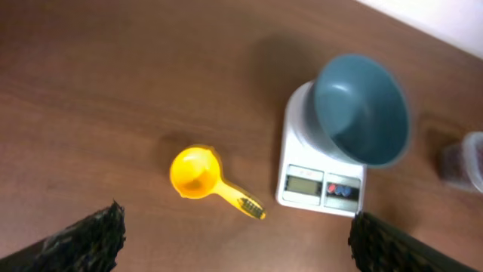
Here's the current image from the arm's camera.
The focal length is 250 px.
Input: Work out how far left or right the yellow scoop @ [195, 173] is from the claw.
A) left by 6 cm B) right by 6 cm
Output: A)
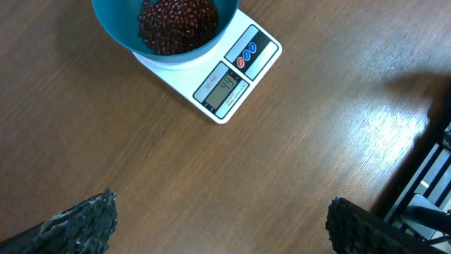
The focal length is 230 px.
Input: Work out how far left or right the red button @ [240, 61] is from the claw.
A) left by 2 cm B) right by 2 cm
Output: B)
